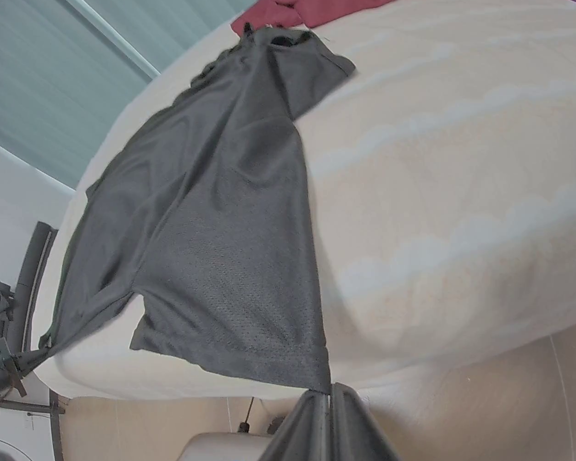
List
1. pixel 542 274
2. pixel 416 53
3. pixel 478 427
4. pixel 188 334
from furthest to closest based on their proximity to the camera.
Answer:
pixel 478 427
pixel 416 53
pixel 188 334
pixel 542 274

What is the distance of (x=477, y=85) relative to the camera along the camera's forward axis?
116mm

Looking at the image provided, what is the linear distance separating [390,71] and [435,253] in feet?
0.506

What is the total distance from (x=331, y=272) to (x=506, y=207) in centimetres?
9.1

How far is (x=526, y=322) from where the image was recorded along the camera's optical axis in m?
0.088

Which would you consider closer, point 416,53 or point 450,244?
point 450,244

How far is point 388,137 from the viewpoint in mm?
131

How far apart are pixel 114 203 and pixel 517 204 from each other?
1.454 ft

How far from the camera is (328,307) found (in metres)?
0.112

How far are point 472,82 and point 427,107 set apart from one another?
0.042 m

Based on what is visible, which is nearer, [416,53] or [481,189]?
[481,189]

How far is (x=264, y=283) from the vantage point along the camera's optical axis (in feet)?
0.399

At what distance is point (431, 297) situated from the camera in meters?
0.093

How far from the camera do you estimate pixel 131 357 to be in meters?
0.188

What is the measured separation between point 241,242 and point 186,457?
43.7 cm

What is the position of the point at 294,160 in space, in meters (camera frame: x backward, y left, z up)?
(-0.151, -0.004, 0.045)

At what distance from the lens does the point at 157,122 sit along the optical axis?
376 mm

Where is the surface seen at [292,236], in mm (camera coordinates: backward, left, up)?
(-126, -2, -3)

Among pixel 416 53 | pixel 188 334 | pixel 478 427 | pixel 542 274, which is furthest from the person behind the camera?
pixel 478 427

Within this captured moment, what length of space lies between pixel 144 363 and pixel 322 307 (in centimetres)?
18.6

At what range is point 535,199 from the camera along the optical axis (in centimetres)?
7.6

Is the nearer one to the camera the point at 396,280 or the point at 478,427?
the point at 396,280

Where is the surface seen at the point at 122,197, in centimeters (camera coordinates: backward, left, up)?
(-32.0, 24.4, 5.4)
